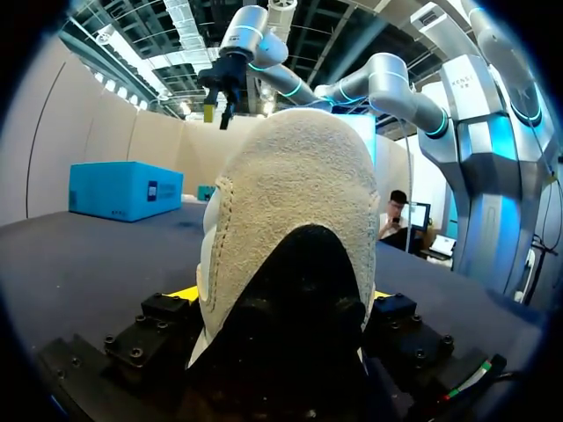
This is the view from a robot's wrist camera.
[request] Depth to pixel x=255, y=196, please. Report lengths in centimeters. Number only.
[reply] 6.8
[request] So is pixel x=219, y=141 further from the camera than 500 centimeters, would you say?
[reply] no
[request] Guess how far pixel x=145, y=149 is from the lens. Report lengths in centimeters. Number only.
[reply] 196.1
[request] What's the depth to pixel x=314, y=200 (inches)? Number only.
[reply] 2.7
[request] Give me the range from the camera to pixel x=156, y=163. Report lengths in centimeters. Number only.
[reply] 216.1
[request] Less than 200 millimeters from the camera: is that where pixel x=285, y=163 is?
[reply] yes
